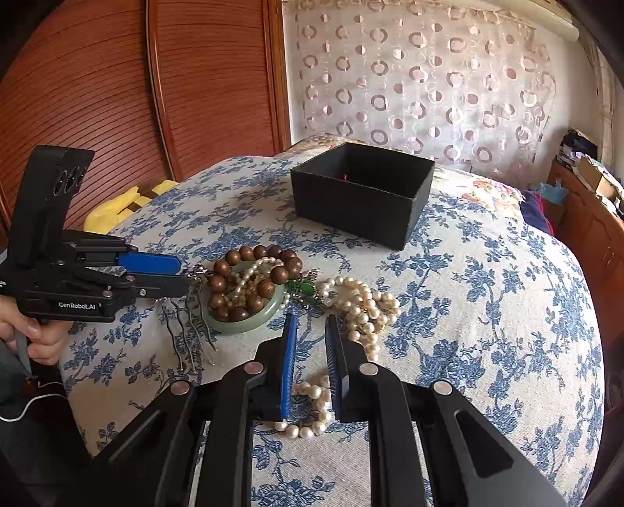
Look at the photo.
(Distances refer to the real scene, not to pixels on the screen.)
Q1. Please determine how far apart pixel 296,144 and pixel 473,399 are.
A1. 146.9 centimeters

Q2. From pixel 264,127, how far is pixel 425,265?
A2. 130.6 centimeters

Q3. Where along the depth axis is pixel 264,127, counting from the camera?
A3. 119.3 centimeters

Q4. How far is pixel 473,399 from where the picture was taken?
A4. 11.1 centimeters

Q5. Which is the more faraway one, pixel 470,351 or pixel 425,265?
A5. pixel 425,265

